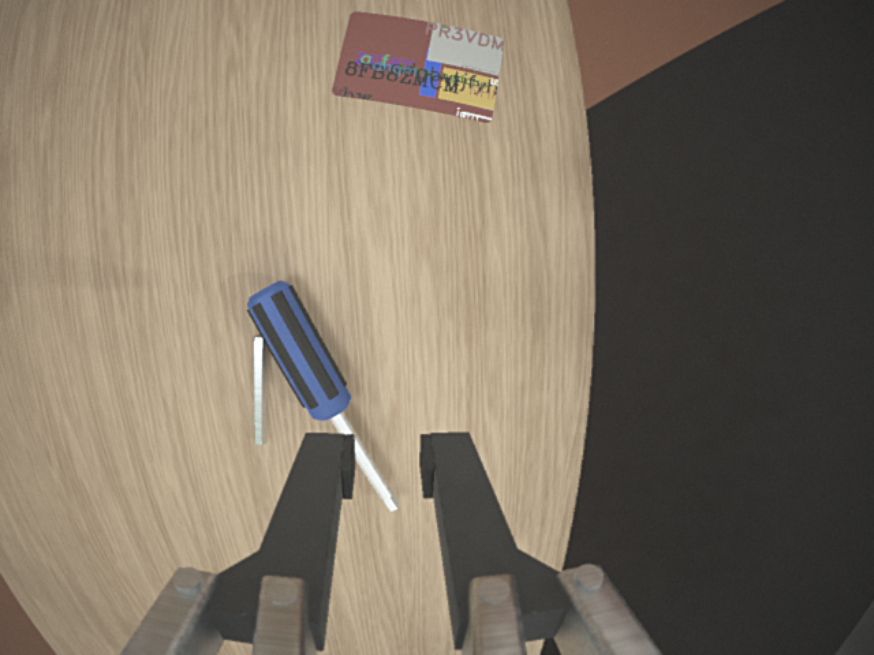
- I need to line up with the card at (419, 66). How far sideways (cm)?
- 1.8 cm to the right
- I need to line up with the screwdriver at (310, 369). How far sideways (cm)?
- 3.8 cm to the left
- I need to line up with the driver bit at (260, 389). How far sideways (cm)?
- 7.1 cm to the left
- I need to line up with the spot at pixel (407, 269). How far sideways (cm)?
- 1.1 cm to the right
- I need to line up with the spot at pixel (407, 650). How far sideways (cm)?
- 1.6 cm to the right
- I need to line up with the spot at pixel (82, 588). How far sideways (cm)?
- 30.7 cm to the left
